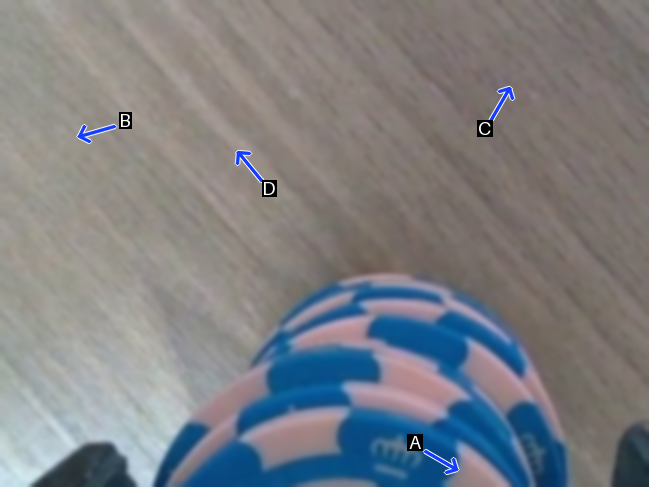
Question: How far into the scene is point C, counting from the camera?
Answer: 13.0 cm

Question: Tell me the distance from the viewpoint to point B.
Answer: 13.6 cm

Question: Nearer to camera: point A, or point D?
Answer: point A

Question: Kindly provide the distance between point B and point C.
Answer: 6.4 cm

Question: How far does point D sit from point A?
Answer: 6.7 cm

